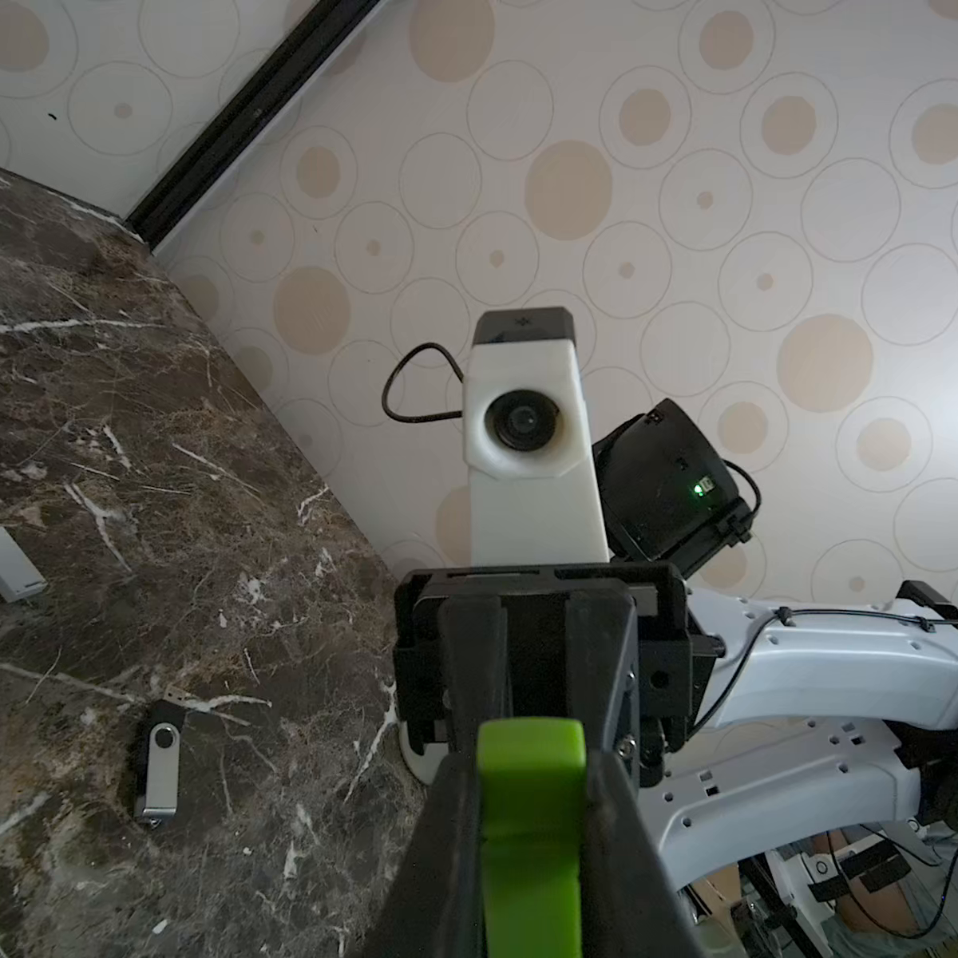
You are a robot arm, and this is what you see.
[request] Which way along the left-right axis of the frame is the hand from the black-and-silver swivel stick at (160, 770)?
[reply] right
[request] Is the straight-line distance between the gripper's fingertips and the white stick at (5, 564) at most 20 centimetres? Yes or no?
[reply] no
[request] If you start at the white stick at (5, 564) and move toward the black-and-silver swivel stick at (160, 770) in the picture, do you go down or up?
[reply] down
